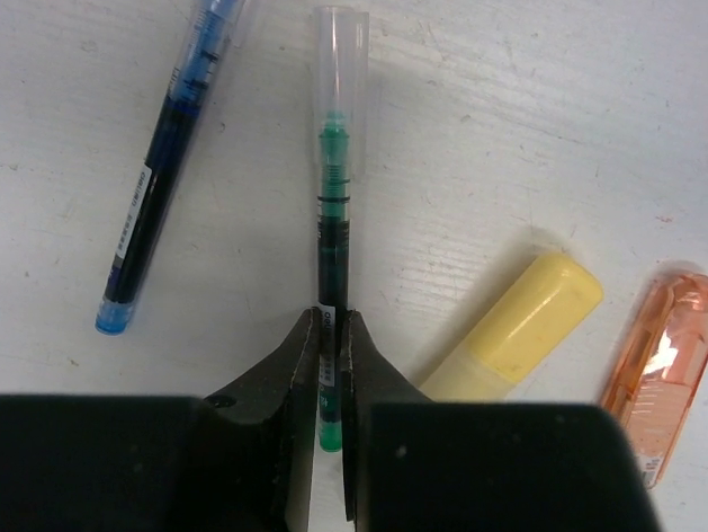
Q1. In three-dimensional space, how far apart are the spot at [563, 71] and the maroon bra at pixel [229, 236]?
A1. I can't tell, because I don't see any maroon bra.

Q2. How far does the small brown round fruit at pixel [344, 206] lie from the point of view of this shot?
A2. No small brown round fruit in view, so I can't say.

Q3. How far from the camera would you say the thin green pen at pixel [331, 239] is?
A3. 5.3 in, roughly.

Q4. Where in the image do you see a blue pen, and how far from the camera (in inches)?
A4. [161, 188], 5.1 in

Q5. What's the depth to the spot at [265, 481]?
A5. It's roughly 2.4 in from the lens.

Q6. Locate an orange marker and estimate the distance from the camera (inches).
A6. [656, 369], 5.8 in

